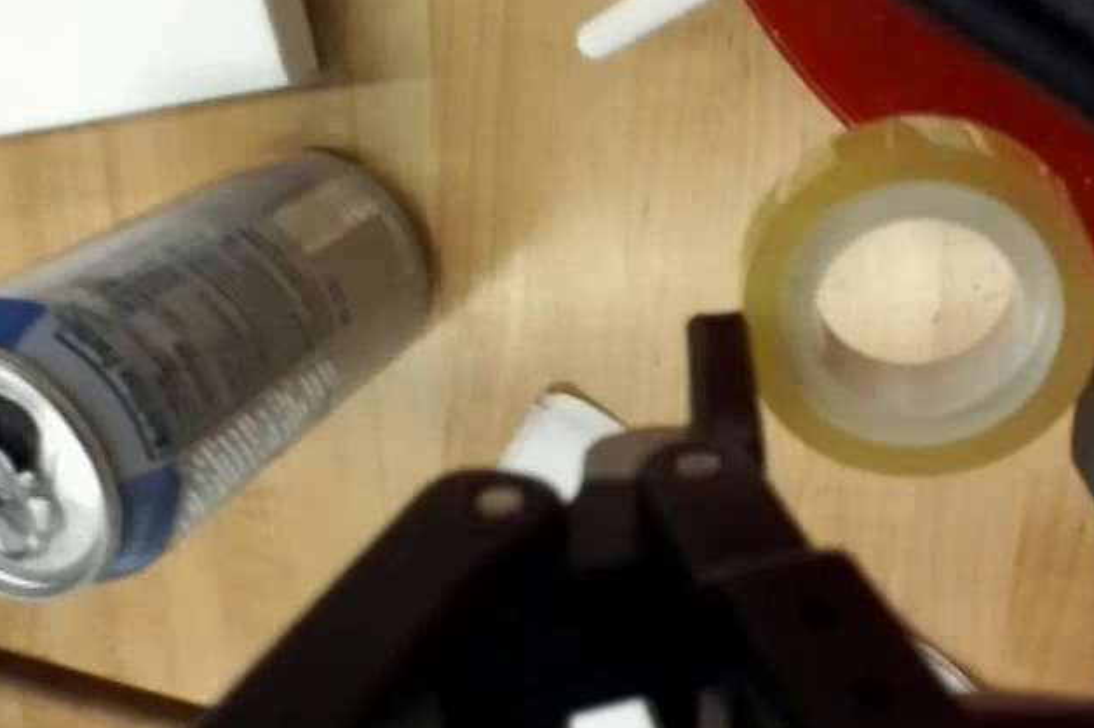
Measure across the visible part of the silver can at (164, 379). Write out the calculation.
True size ~ 6.3 cm
Endpoints: (95, 238), (224, 499)
Size in the image = sqrt((224 - 95)**2 + (499 - 238)**2) = 291 px
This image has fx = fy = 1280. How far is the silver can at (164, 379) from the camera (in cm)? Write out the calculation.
Depth = focal length * true size / size in the image = 1280 * 6.3 / 291 = 27.7 cm
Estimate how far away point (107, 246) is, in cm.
27.7
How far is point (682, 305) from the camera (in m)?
0.328
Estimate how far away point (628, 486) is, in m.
0.128
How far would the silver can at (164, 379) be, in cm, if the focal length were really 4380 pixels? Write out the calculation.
Depth = focal length * true size / size in the image = 4380 * 6.3 / 291 = 94.8 cm
